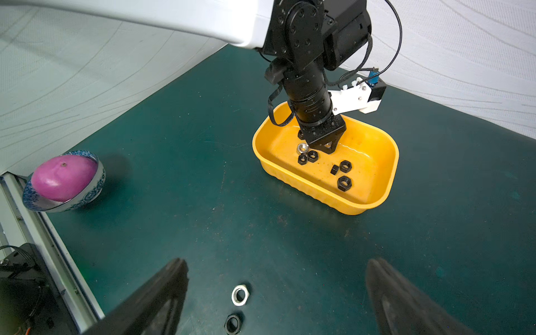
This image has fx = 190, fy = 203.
Which side edge of the image, right or left, would the shallow yellow box at (367, 147) reach if pushed sideways along the longest route out? Answer: left
If you counted objects on each side of the photo's vertical midline, which side's count, right or left, would include the shallow yellow box at (367, 147)? Answer: right
